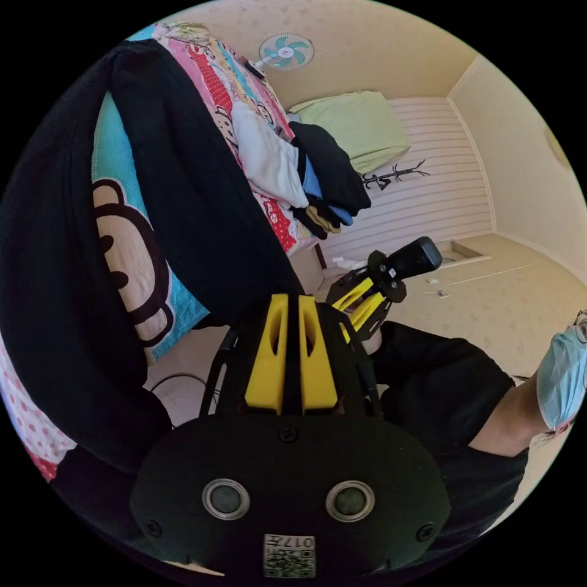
Input: The spot at pixel x=342, y=398 and the spot at pixel x=158, y=299: how much farther off is the second one (centimeters)? Roughly is fine. Digits only.
Output: 9
Input: 500 cm — is the spot at pixel x=315, y=290 closer than that to the camera? Write 1 for yes and 0 for no.
Output: 1
Input: Not the pixel distance, the real one: how far is the spot at pixel x=342, y=398 from the spot at pixel x=158, y=299 (centimeters)? Roughly is fine. Digits only.
Output: 19
